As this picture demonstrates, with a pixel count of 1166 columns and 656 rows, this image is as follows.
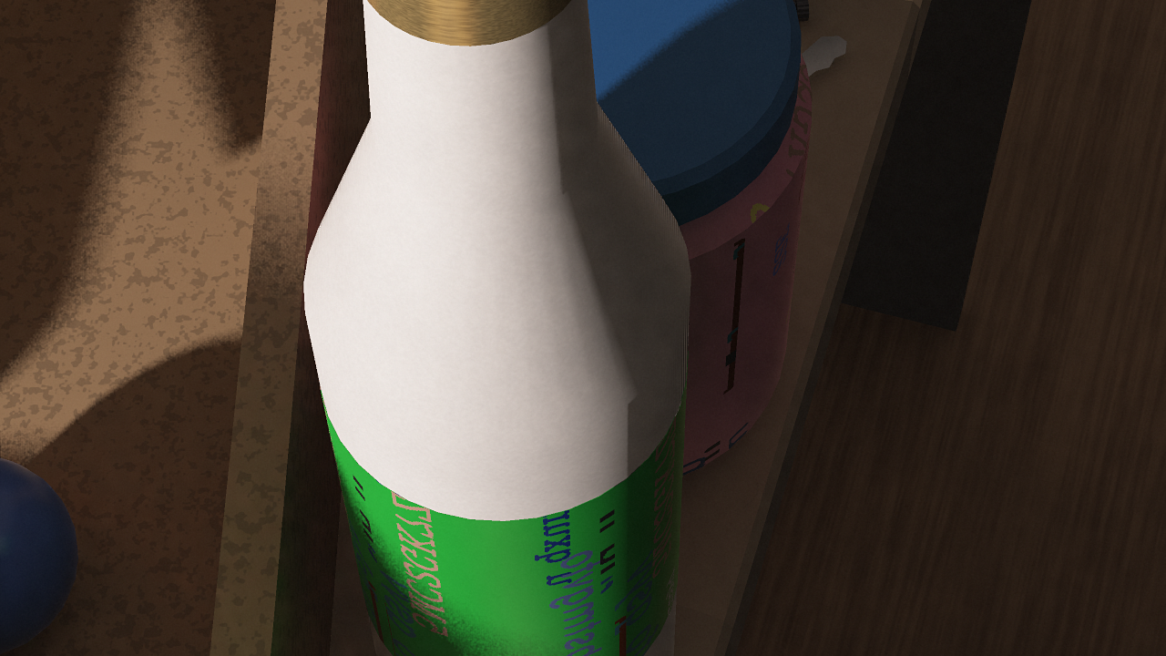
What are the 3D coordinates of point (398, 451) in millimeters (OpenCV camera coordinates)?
(-28, 19, 363)

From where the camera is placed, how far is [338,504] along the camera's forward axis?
0.502 m

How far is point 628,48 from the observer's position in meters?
0.432

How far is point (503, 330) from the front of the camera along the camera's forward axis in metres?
0.341

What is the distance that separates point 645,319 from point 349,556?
0.536 feet

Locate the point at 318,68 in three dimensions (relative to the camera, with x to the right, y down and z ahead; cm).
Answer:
(-5.2, -5.1, 47.3)

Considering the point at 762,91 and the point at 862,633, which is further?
the point at 862,633

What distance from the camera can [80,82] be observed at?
0.563 meters

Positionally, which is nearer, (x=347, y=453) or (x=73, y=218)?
(x=347, y=453)

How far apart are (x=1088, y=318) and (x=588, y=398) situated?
121.4 centimetres

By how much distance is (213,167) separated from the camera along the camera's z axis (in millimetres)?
549

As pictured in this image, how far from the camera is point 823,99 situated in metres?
0.561

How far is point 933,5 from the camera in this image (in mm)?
1270

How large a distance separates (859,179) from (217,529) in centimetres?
16.7

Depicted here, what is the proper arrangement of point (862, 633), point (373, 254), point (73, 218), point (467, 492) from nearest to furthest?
point (373, 254), point (467, 492), point (73, 218), point (862, 633)

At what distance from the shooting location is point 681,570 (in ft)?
1.630

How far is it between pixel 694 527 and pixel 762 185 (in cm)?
9.4

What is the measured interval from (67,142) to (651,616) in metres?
0.202

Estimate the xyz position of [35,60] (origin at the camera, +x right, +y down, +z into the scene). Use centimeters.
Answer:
(-12.9, -6.3, 56.7)

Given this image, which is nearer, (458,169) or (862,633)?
(458,169)

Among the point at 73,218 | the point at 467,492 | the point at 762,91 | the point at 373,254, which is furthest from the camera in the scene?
the point at 73,218

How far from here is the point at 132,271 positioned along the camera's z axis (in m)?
0.534

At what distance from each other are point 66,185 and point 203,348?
56 millimetres
